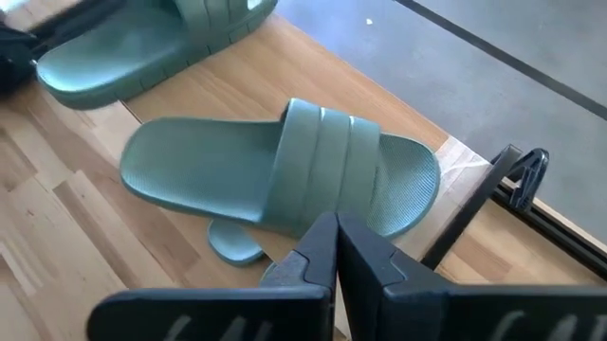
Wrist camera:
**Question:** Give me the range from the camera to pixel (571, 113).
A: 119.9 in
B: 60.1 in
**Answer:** B

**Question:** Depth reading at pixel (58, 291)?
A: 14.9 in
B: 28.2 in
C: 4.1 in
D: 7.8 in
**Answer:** A

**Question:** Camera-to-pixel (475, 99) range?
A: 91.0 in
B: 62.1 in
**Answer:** B

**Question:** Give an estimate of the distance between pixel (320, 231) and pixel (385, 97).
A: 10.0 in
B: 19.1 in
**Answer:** A

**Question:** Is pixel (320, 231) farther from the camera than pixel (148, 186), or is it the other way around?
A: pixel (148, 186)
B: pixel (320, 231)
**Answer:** A

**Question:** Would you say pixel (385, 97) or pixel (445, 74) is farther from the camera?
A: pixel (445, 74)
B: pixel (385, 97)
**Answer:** A

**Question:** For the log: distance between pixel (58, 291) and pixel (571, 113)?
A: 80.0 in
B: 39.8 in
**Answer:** A

